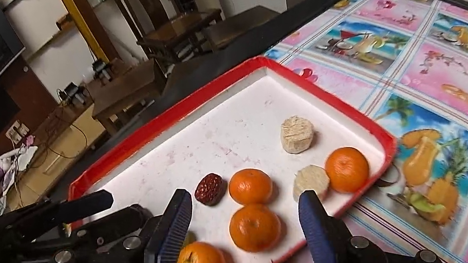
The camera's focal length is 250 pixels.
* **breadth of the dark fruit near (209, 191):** 2.2 cm
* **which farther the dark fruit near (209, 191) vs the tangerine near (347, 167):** the dark fruit
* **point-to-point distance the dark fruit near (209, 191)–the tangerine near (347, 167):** 11.5 cm
